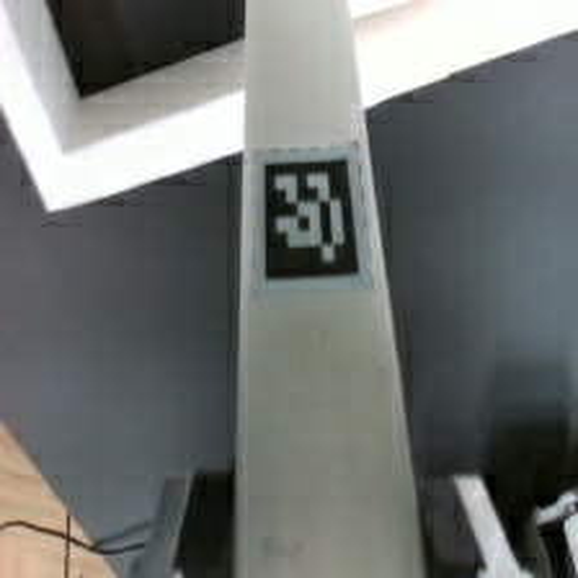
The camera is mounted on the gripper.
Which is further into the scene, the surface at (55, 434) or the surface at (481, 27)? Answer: surface at (55, 434)
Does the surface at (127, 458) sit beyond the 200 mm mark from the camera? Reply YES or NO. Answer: YES
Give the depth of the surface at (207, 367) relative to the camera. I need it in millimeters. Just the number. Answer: 345
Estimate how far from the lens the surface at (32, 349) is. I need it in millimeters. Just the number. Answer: 322
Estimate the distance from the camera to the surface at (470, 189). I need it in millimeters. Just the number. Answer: 283
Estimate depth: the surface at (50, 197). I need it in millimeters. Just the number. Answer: 224
